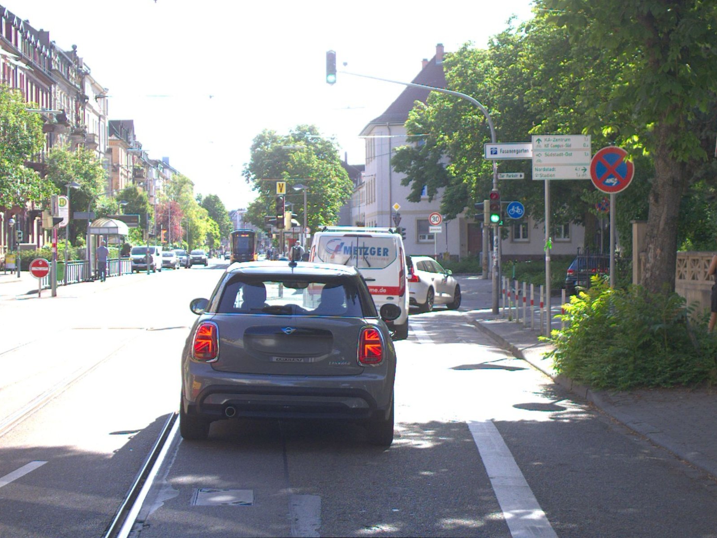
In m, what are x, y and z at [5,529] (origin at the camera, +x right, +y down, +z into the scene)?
(-1.92, 1.40, 8.32)

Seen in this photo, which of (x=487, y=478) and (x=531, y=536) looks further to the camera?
(x=487, y=478)

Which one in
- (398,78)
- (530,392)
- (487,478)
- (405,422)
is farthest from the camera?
(398,78)

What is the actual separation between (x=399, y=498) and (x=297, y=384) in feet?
6.34

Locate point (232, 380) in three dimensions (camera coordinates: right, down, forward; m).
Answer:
(-0.95, 0.83, 11.51)

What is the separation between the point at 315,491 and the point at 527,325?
21.5 meters

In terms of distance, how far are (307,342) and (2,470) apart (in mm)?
2439

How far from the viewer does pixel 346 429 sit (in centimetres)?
1333

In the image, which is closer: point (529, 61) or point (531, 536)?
point (531, 536)

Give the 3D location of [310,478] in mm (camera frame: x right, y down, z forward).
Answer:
(-328, 1413, 10445)

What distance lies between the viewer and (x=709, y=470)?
37.9 ft

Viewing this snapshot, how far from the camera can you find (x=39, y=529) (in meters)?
8.42

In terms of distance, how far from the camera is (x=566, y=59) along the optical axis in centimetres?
4733

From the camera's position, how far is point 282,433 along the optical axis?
12862mm

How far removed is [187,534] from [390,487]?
228 cm

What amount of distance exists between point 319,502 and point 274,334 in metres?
2.40

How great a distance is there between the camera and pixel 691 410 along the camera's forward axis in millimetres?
15678

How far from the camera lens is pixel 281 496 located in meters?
9.61

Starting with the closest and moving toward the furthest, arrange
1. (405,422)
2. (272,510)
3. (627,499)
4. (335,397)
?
(272,510) < (627,499) < (335,397) < (405,422)

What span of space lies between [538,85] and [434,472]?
45725mm

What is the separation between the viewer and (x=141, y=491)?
9.89m

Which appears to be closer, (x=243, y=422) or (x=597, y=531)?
(x=597, y=531)

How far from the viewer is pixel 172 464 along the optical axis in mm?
11010
